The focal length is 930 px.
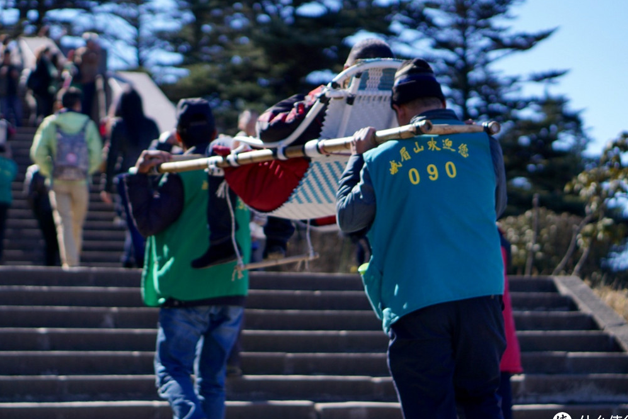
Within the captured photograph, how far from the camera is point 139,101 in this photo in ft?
36.5

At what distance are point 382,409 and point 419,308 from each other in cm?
378

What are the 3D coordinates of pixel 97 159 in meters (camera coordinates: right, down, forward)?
(-2.31, -0.54, 9.96)

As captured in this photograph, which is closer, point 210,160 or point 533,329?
point 210,160

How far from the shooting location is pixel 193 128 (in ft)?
17.9

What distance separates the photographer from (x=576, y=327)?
9.25 metres

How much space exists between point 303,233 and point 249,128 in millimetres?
7655

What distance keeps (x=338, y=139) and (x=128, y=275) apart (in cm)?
532

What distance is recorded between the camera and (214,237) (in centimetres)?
510

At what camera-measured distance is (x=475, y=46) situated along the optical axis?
27.2 meters

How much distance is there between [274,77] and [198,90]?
9.49 ft

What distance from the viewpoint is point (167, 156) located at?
524 centimetres

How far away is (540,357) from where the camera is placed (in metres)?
8.30

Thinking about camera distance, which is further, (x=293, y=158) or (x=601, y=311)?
(x=601, y=311)

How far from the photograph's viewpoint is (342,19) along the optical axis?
25700 millimetres

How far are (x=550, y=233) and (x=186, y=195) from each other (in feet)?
33.8

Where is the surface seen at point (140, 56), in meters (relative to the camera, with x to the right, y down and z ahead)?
(-6.76, -5.99, 36.31)

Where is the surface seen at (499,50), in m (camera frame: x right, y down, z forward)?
(5.42, -4.67, 27.17)

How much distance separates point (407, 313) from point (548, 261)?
11097mm

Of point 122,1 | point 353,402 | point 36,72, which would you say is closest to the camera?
point 353,402

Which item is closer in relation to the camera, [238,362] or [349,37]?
[238,362]

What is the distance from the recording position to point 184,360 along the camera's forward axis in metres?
5.02

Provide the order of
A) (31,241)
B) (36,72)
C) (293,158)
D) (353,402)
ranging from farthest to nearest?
(36,72)
(31,241)
(353,402)
(293,158)
